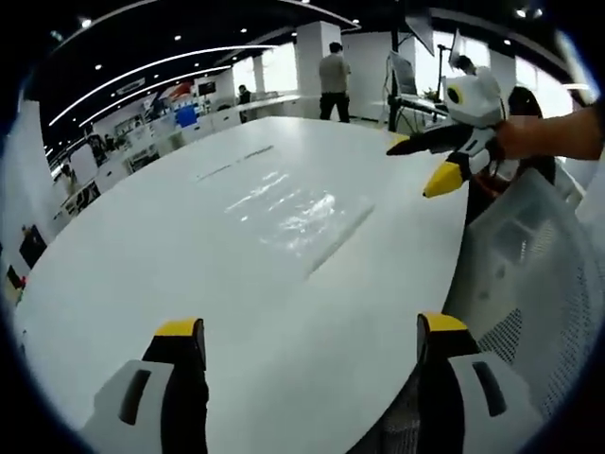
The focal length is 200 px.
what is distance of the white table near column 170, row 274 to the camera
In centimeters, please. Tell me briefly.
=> Somewhere near 24 cm.
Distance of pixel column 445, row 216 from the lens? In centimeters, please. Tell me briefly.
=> Roughly 30 cm.
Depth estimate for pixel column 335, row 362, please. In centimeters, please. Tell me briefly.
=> The camera is 15 cm from pixel column 335, row 362.
